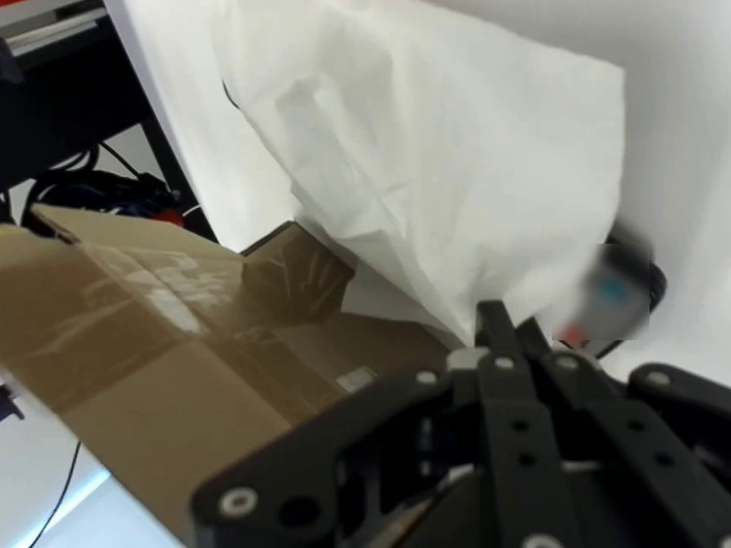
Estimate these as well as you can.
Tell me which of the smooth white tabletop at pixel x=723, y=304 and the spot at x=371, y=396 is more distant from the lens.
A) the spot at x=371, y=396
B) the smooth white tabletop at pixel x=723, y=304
B
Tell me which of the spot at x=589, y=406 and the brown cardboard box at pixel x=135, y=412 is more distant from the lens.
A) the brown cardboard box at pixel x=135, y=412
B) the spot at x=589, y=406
A
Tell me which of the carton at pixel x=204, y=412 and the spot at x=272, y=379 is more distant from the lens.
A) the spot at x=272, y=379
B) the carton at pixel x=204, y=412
A
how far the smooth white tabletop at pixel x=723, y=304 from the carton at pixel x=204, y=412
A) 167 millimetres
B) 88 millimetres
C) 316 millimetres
A
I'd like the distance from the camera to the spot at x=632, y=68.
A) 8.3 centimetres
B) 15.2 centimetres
B
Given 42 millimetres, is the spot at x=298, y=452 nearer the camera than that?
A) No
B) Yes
A
